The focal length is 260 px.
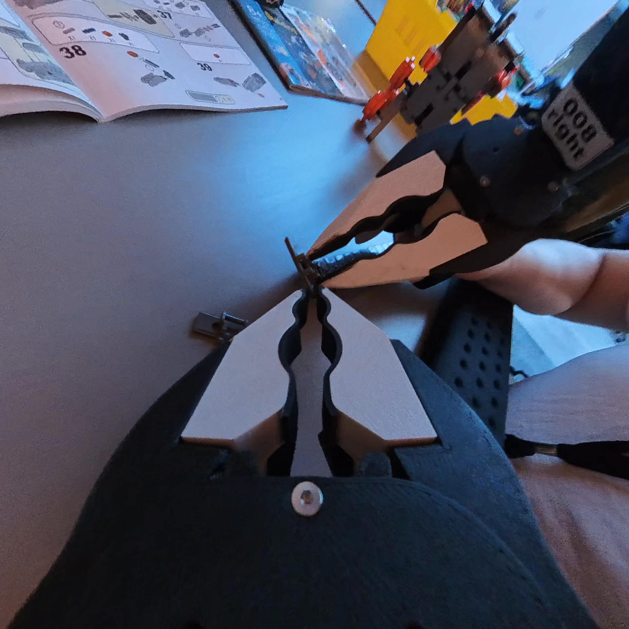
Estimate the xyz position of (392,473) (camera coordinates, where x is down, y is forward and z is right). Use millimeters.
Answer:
(36, 60, 18)

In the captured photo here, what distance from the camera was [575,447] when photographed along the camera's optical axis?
0.701 feet

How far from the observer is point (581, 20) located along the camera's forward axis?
231.4 centimetres

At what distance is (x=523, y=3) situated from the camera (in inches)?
95.79

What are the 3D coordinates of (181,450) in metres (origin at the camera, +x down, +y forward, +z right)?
(0.032, 0.062, -0.031)

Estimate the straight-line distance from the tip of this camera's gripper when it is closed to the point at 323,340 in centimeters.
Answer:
5.1

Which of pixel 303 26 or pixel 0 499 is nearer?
pixel 0 499

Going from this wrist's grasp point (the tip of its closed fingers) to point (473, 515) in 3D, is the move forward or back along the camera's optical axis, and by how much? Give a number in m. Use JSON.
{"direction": "back", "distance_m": 0.102}

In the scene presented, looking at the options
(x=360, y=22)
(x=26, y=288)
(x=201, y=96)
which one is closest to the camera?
(x=26, y=288)

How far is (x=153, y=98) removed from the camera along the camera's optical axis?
6.91 inches

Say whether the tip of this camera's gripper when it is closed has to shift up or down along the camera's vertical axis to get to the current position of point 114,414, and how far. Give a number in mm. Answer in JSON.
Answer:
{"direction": "down", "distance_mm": 57}

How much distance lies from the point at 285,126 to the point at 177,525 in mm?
309

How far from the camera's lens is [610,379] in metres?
0.244

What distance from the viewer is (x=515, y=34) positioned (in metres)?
2.576

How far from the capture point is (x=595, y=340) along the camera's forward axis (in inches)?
113.47

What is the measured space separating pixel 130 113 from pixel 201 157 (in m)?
0.046

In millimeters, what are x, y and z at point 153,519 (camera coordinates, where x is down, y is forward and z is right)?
(37, 47, -29)

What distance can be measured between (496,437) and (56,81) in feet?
1.206

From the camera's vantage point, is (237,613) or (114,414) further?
(114,414)

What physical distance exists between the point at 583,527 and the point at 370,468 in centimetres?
24.5

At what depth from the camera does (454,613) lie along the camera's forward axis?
38 millimetres

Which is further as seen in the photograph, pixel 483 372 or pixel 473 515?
pixel 483 372

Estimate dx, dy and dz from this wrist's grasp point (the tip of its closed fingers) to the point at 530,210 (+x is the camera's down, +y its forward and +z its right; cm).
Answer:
(-4.7, 0.4, 12.9)

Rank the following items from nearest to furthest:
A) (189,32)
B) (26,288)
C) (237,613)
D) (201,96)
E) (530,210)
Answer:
(237,613)
(26,288)
(530,210)
(201,96)
(189,32)

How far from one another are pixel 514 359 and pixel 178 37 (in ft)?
7.778

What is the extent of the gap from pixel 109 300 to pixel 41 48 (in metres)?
0.146

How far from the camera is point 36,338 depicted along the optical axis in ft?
0.355
